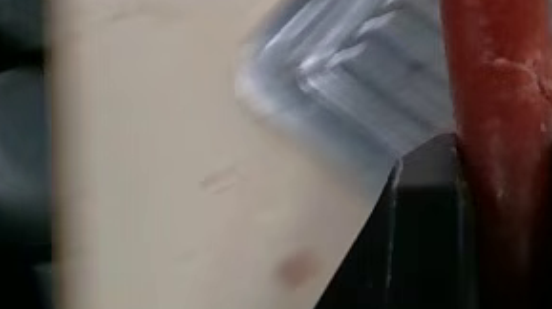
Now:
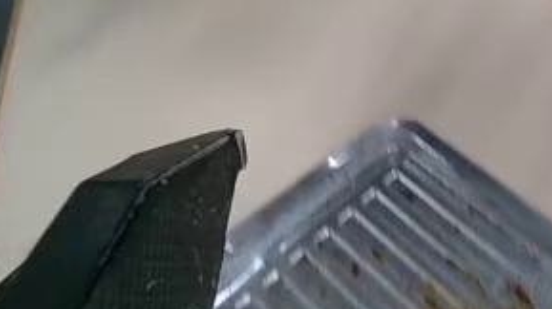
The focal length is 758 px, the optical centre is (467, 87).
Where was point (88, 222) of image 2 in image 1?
on the gripper
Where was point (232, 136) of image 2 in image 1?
on the gripper
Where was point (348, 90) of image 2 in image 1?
out of view
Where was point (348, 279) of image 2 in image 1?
out of view
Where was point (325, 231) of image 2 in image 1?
out of view
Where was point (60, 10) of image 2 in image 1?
out of view
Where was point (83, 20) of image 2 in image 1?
out of view
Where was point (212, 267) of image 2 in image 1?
on the gripper
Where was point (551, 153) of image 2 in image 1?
out of view
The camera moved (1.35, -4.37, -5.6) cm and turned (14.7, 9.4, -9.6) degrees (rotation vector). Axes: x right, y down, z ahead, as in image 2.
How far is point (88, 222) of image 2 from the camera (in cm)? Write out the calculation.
Same point in image 1: it moves with the camera, so can't triangulate
Depth by eye ~ 7.0 cm
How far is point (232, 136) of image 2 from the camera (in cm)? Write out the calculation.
Same point in image 1: it moves with the camera, so can't triangulate
Depth by eye ~ 9.8 cm
